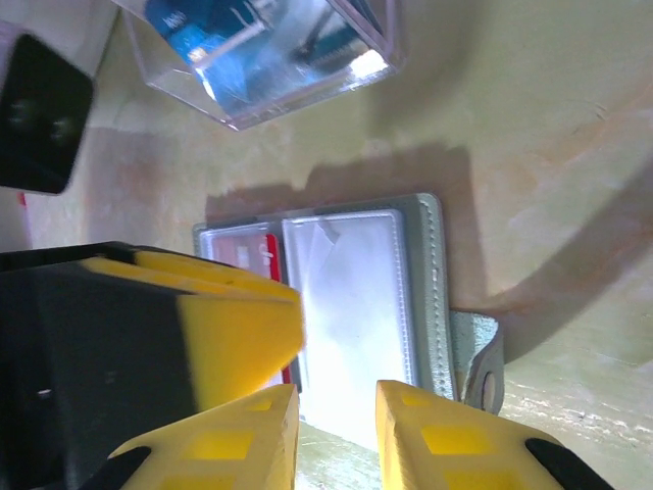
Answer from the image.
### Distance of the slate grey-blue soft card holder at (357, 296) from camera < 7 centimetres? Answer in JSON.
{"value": false}

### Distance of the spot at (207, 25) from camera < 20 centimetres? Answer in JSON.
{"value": true}

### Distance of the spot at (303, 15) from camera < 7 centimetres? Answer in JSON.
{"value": false}

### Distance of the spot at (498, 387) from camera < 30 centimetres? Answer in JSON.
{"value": true}

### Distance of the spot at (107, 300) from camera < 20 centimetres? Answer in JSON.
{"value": true}

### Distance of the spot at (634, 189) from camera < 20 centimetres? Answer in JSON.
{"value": true}

